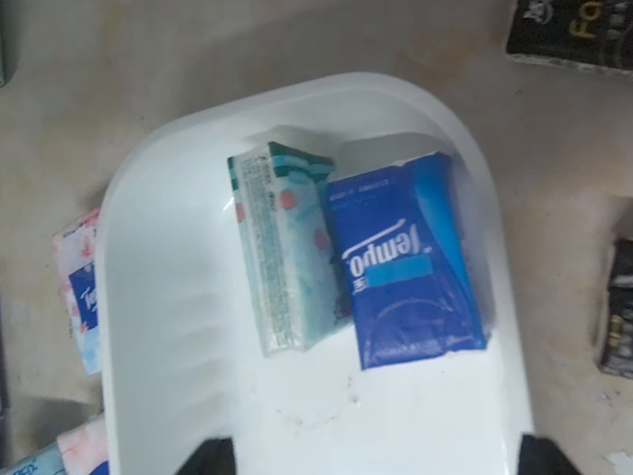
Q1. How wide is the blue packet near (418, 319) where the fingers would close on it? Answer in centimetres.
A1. Maybe 4 cm.

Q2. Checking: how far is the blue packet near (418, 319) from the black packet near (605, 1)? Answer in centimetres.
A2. 13 cm or so.

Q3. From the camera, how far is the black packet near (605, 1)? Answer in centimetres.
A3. The depth is 18 cm.

